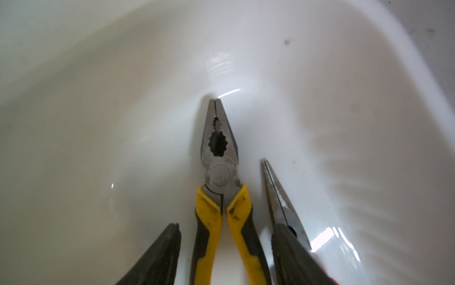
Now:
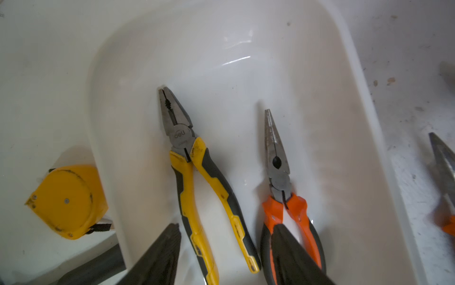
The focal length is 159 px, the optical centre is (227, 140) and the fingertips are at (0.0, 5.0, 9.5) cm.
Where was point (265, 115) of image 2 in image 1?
[263, 169]
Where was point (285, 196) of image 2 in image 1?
out of view
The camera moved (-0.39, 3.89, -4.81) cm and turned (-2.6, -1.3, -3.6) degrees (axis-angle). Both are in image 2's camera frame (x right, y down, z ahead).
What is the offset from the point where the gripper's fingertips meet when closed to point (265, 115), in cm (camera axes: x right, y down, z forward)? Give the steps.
Same point in image 1: (263, 169)
Lens distortion: small
Corrected for the turn = (263, 169) rotated by (2.6, 1.3, 3.6) degrees = (265, 164)
Disparity in y = 164 - 115 = 49 px
Pixels from centre = 164 - 140 = 24 px
Depth = (focal length * move down - pixels from centre * move ahead) / disparity = (159 * 3.89 - 24 * (-4.81)) / 49 = (618.51 - (-115.44)) / 49 = 733.95 / 49 = 15.0 cm
Right of the camera ≈ 3.6 cm
Down from the camera ≈ -2.2 cm
From the fingertips = (right, down, depth) - fingertips = (3.6, -2.2, 15.0) - (0.0, 5.0, 9.5) = (3.6, -7.2, 5.5) cm
Is that point where the fingertips would close? no
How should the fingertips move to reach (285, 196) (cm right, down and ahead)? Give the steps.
Same point in image 1: out of view, so can't triangulate
Depth ≈ 13.9 cm
Right of the camera ≈ 5.1 cm
Down from the camera ≈ 4.5 cm
From the fingertips = (right, down, depth) - fingertips = (5.1, 4.5, 13.9) - (0.0, 5.0, 9.5) = (5.1, -0.5, 4.4) cm
Is that point where the fingertips would close? no
